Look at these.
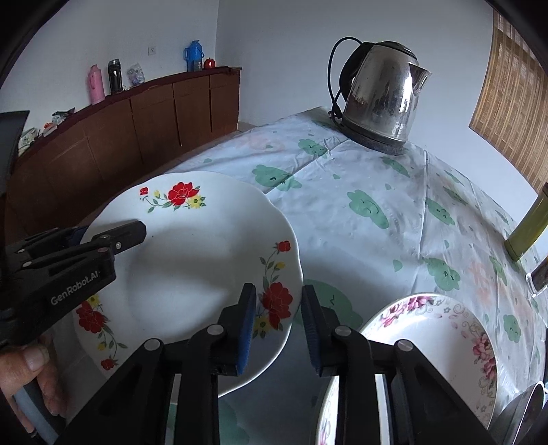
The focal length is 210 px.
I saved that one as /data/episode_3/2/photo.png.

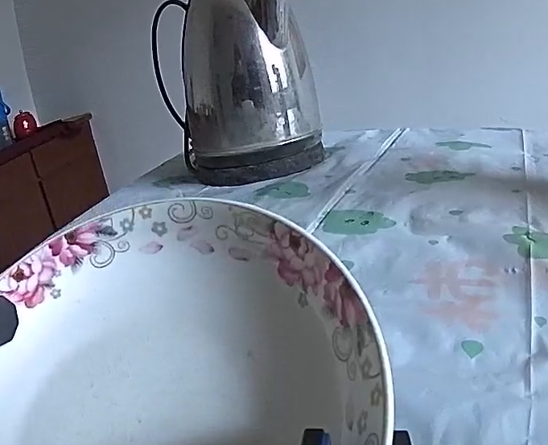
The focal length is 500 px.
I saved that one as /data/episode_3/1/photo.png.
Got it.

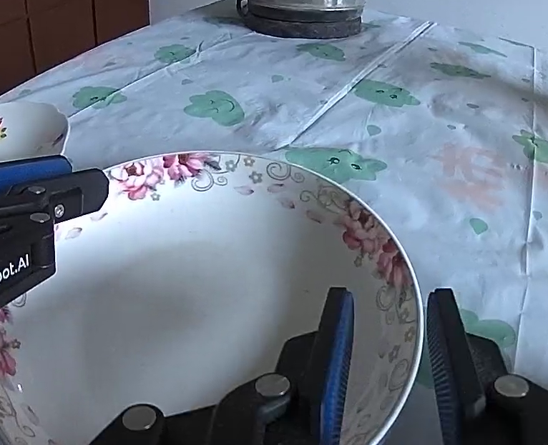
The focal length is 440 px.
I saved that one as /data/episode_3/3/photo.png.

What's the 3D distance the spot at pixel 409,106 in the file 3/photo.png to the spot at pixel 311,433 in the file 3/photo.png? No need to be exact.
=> Straight line: 0.33 metres.
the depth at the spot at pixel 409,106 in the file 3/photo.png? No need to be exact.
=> 0.35 metres, roughly.
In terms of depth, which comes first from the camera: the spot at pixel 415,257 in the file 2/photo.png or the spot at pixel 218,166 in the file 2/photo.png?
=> The spot at pixel 415,257 in the file 2/photo.png is nearer the lens.
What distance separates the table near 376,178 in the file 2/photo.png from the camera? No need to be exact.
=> About 0.29 metres.
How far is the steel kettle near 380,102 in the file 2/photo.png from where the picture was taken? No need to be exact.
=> About 0.32 metres from the camera.
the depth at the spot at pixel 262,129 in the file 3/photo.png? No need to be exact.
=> Depth: 0.31 metres.
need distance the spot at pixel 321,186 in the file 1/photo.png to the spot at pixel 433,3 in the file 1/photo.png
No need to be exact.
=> Close to 1.35 metres.
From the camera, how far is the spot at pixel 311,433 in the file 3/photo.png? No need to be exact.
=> About 0.07 metres.
